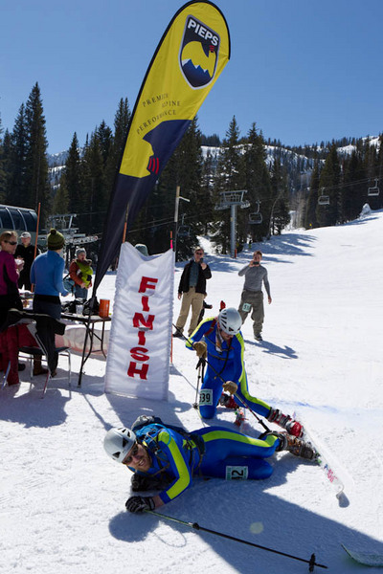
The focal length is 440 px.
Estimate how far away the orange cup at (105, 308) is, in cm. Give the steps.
Endpoints: (105, 299), (103, 318)
Actual size ~ 24.6 cm
Apparent size = sqrt((105 - 103)**2 + (318 - 299)**2) = 19 px
Distance from the camera = focal length * actual size / apparent size = 440 * 24.6 / 19 = 569.7 cm
